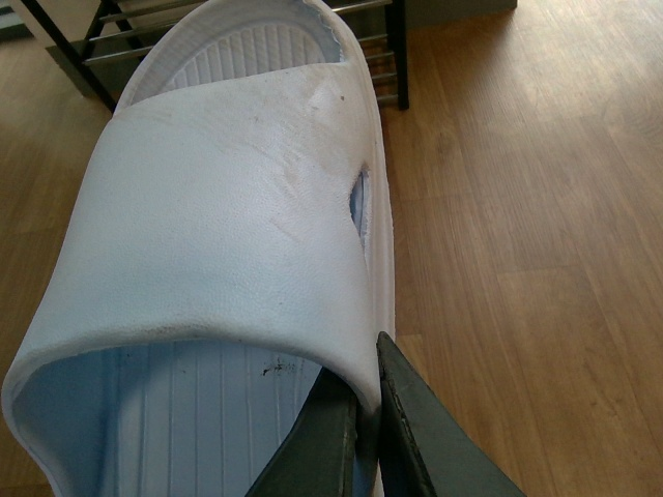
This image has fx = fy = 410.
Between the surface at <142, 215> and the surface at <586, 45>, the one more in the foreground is the surface at <142, 215>.
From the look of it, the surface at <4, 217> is 80.3 cm from the camera.
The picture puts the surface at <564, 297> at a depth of 53.5 cm.
